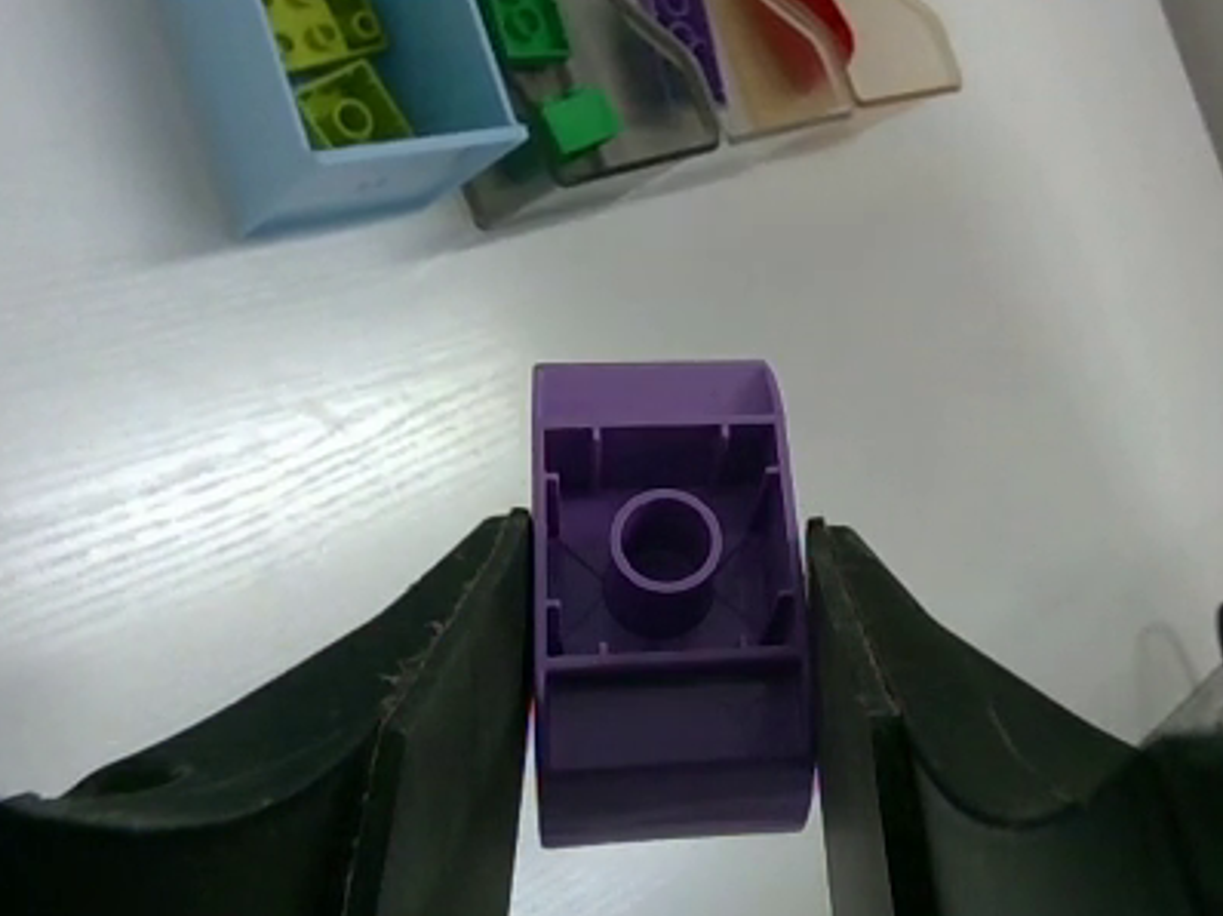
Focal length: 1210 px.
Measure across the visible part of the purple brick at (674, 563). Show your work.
Actual size: about 5.8 cm
Endpoints: (674, 364), (674, 834)
Size in pixels = 834 - 364 = 470 px
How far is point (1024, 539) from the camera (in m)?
0.619
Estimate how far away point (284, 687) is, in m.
0.094
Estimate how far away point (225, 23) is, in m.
0.360
